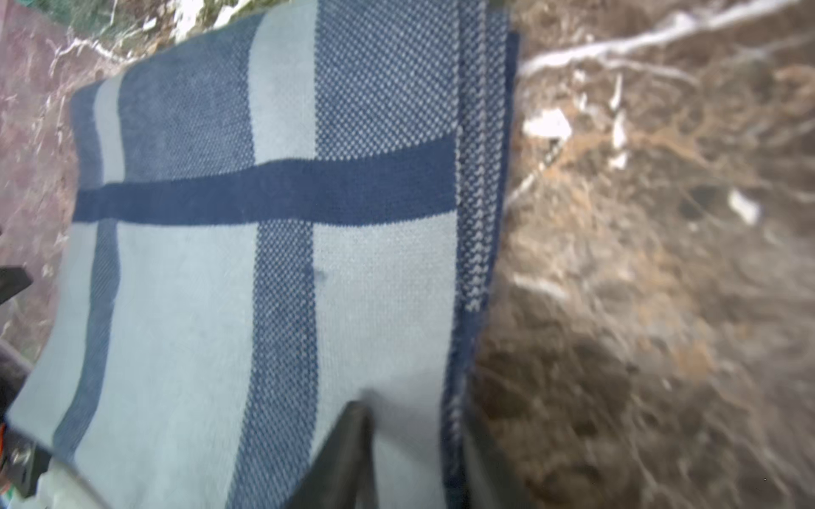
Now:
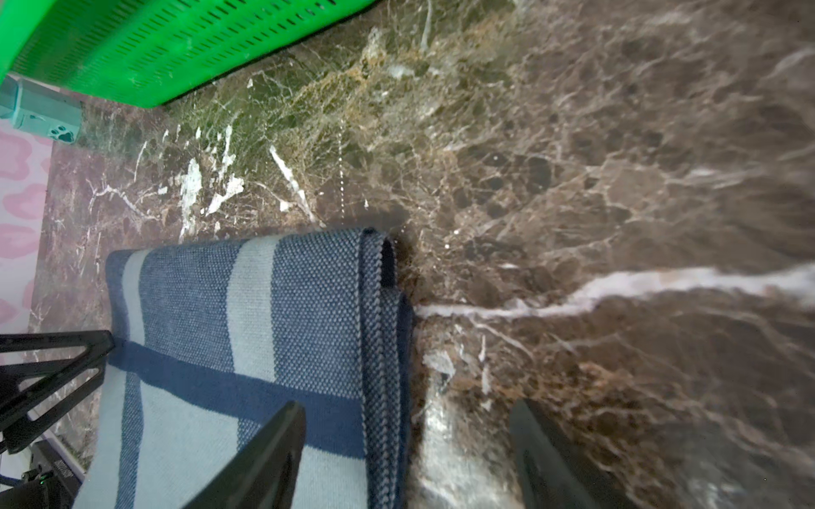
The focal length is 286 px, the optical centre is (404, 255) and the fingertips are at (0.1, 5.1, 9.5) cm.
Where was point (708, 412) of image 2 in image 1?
out of view
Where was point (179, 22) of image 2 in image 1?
out of view
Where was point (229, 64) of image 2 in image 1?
out of view
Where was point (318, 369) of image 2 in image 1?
[384, 122]
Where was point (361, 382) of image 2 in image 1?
[455, 110]
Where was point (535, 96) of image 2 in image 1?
out of view
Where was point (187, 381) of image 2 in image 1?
[184, 200]
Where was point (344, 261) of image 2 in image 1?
out of view
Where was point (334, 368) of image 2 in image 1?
[411, 108]
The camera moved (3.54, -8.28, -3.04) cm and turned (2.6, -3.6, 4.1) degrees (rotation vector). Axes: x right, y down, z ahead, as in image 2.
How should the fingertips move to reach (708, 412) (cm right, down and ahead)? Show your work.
Match in image 1: out of view, so can't triangulate
Estimated depth ≈ 8.3 cm
Right of the camera ≈ 8.9 cm
Down from the camera ≈ 4.3 cm
From the fingertips = (right, down, depth) − fingertips = (8.9, 4.3, 8.3) − (0.1, 5.1, 9.5) = (8.8, -0.8, -1.2) cm
Would closing now pinch that exact spot? no
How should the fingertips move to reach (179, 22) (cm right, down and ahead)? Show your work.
Match in image 1: out of view, so can't triangulate
Estimated depth ≈ 15.5 cm
Right of the camera ≈ -12.2 cm
Down from the camera ≈ -11.8 cm
From the fingertips = (right, down, depth) − fingertips = (-12.2, -11.8, 15.5) − (0.1, 5.1, 9.5) = (-12.3, -16.9, 6.0) cm
Would closing now pinch that exact spot? no
